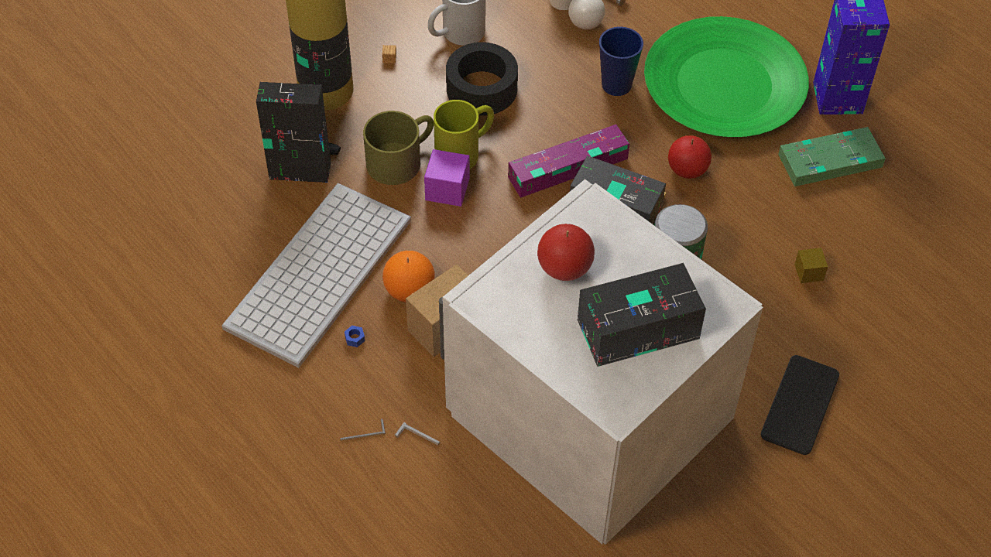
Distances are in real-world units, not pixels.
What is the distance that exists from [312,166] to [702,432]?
2.369 feet

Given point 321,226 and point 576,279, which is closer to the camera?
point 576,279

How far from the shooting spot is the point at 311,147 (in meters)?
2.296

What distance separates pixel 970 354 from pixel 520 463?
0.668 metres

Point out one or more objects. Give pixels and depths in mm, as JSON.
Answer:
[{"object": "ball", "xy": [587, 13], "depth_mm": 2512}]

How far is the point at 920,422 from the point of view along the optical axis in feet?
6.974

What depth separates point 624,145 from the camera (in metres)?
2.363

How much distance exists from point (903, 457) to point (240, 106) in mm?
1142

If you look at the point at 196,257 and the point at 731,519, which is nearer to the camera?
the point at 731,519

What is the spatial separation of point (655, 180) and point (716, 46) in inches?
14.42

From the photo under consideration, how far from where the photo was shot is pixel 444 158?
2319 mm

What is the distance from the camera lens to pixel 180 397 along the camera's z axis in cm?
213.8

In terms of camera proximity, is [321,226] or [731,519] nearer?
[731,519]

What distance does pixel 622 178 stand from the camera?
228.1 centimetres

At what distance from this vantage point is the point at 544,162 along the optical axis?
234.2cm

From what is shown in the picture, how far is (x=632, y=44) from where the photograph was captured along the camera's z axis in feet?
8.002

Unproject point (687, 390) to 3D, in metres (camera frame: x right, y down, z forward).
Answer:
(0.232, 0.135, 1.874)

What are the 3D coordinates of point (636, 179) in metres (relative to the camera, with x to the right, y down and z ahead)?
(0.208, -0.145, 2.279)
